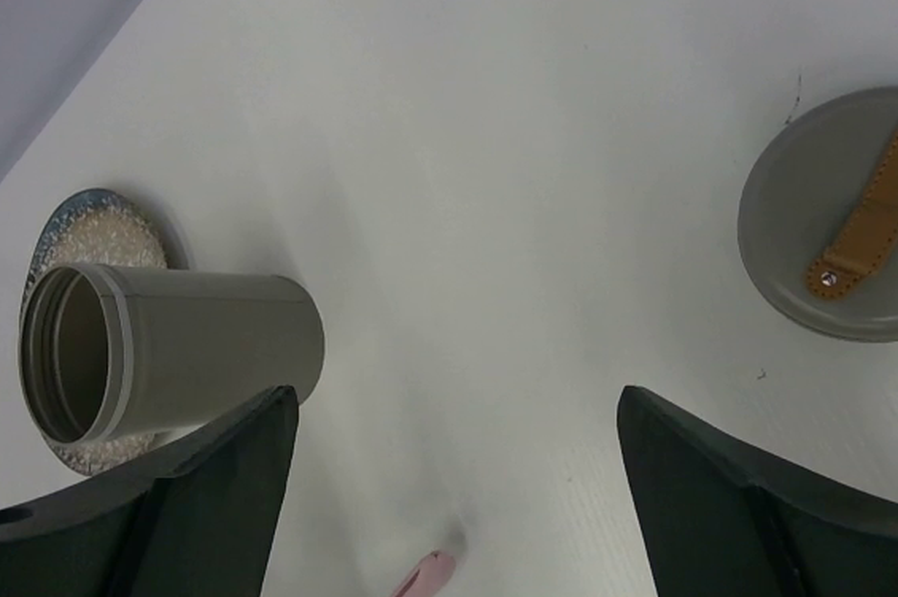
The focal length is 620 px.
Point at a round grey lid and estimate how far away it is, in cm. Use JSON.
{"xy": [808, 181], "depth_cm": 26.9}
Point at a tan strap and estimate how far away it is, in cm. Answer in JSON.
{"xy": [863, 245], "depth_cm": 24.9}
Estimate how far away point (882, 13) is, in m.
0.273
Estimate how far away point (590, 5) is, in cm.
34.3
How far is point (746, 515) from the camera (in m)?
0.084
